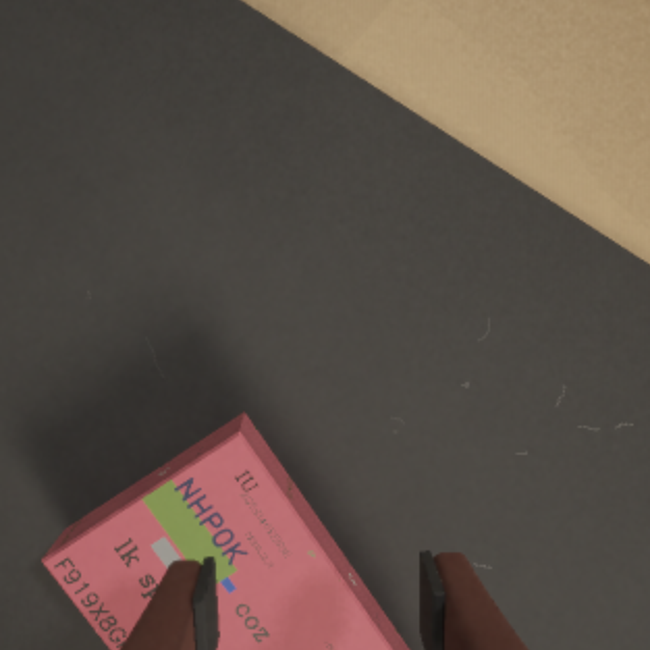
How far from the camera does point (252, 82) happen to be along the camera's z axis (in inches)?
7.64

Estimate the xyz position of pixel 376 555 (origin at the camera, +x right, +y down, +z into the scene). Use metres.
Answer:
(0.015, 0.067, 0.212)

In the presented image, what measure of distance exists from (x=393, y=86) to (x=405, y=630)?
0.509 feet

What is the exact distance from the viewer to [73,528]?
0.651 feet

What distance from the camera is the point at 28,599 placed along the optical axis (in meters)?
0.21

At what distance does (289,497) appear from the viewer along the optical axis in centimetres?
19.0

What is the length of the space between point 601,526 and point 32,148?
0.626ft

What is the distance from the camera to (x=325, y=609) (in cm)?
19.0

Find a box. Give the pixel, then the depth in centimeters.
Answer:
(279, 617), 19.0 centimeters

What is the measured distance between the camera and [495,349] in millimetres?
206

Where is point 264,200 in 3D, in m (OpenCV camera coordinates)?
(-0.016, -0.033, 0.198)

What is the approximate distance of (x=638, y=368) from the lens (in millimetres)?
208

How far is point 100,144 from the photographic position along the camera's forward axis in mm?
194
